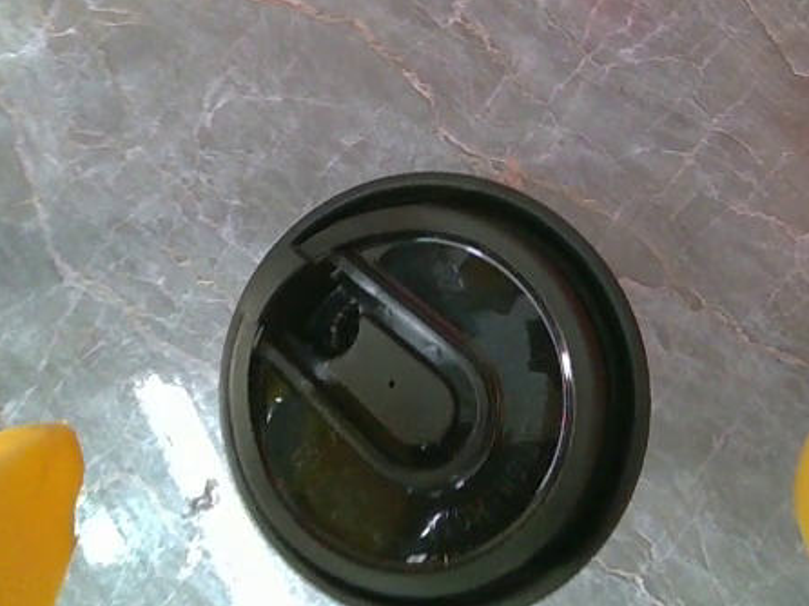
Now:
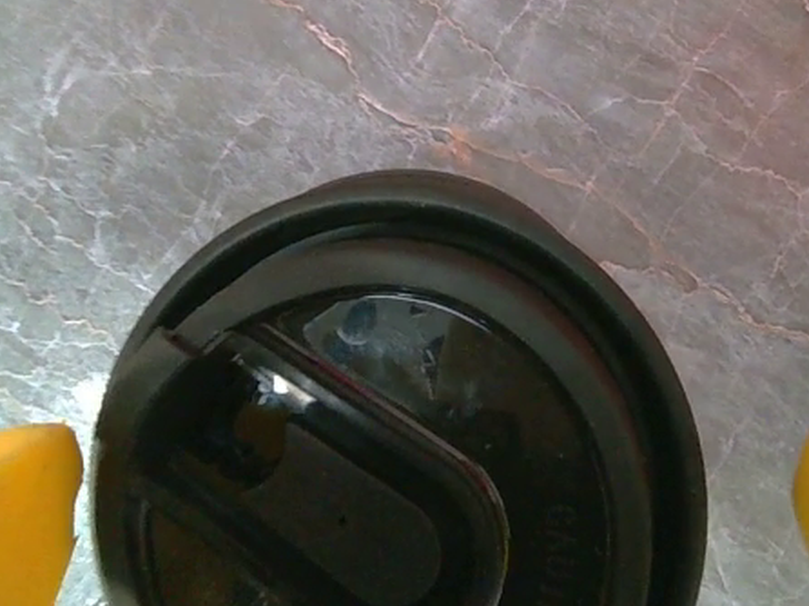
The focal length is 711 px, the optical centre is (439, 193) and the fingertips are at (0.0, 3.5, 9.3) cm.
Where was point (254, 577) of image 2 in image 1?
[329, 417]
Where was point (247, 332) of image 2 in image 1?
[345, 254]
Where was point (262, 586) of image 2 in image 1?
[333, 424]
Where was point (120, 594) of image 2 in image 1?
[242, 421]
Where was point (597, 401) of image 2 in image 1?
[570, 326]
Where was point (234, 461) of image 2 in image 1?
[323, 344]
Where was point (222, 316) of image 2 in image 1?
[330, 240]
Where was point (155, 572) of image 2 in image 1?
[265, 412]
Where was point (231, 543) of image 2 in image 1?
[316, 394]
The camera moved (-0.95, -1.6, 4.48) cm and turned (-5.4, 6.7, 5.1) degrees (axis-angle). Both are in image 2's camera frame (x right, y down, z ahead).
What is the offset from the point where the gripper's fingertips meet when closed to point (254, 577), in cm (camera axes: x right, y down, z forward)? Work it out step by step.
Same point in image 1: (329, 417)
Lens distortion: small
With the camera's turn undone = (329, 417) rotated by (5.4, -6.7, -5.1) degrees = (264, 362)
Disparity in y = 362 - 577 = -215 px
Pixels from centre = 362 - 193 = 169 px
Depth = (focal length · move down - pixels from centre · move ahead) / disparity = (711 · (-1.6) - 169 · 4.48) / (-215) = (-1137.6 - 757.12) / (-215) = -1894.72 / (-215) = 8.8 cm
Right of the camera = (x - centre x) · depth / focal length = (254 - 439) · 8.8 / 711 = -2.3 cm
Down from the camera = (y - centre y) · depth / focal length = (577 - 193) · 8.8 / 711 = 4.8 cm
From the fingertips = (right, down, depth) - fingertips = (-2.3, 4.8, 8.8) - (0.0, 3.5, 9.3) = (-2.3, 1.3, -0.5) cm
Between the fingers? maybe
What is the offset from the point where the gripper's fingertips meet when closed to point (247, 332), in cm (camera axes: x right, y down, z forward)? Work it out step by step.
Same point in image 1: (345, 254)
Lens distortion: small
With the camera's turn undone = (345, 254) rotated by (5.4, -6.7, -5.1) degrees = (262, 199)
Disparity in y = 199 - 332 = -133 px
Pixels from centre = 199 - 193 = 6 px
Depth = (focal length · move down - pixels from centre · move ahead) / disparity = (711 · (-1.6) - 6 · 4.48) / (-133) = (-1137.6 - 26.88) / (-133) = -1164.48 / (-133) = 8.8 cm
Right of the camera = (x - centre x) · depth / focal length = (247 - 439) · 8.8 / 711 = -2.4 cm
Down from the camera = (y - centre y) · depth / focal length = (332 - 193) · 8.8 / 711 = 1.7 cm
From the fingertips = (right, down, depth) - fingertips = (-2.4, 1.7, 8.8) - (0.0, 3.5, 9.3) = (-2.4, -1.8, -0.5) cm
Between the fingers? no
